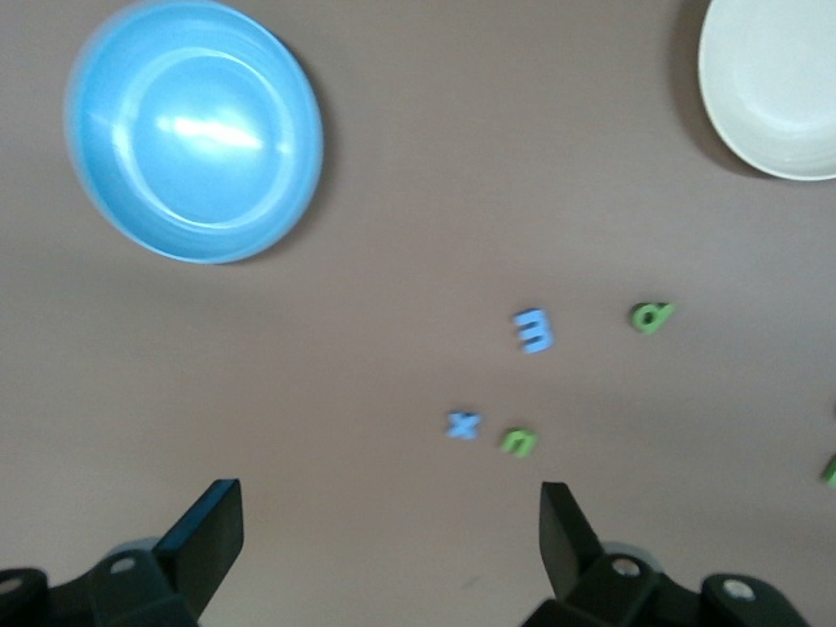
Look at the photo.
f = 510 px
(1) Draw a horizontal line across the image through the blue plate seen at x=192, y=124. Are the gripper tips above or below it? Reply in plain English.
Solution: In the image, the gripper tips are below the blue plate seen at x=192, y=124.
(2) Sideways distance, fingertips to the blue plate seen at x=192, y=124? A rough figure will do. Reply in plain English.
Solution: That's 178 millimetres to the left.
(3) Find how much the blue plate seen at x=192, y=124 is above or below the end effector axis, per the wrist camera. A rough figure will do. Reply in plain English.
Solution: Go 199 millimetres up.
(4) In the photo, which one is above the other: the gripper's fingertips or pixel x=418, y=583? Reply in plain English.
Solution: The gripper's fingertips appear above pixel x=418, y=583 in the photo.
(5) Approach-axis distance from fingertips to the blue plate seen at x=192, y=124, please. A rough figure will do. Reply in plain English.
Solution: 266 millimetres ahead.
